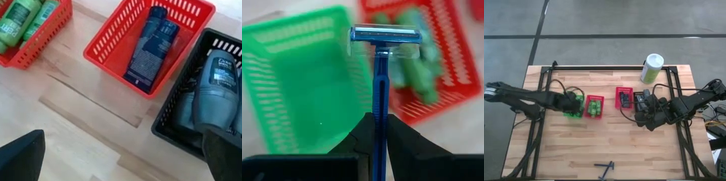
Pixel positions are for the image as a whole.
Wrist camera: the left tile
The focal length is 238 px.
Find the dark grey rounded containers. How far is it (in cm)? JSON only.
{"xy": [218, 97], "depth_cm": 24.3}
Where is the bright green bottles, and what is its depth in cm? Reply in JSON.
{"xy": [15, 17], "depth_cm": 36.1}
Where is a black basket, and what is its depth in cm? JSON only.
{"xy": [172, 101], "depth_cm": 30.5}
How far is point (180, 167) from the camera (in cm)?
31.5
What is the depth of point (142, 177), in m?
0.32
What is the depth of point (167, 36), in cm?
31.6
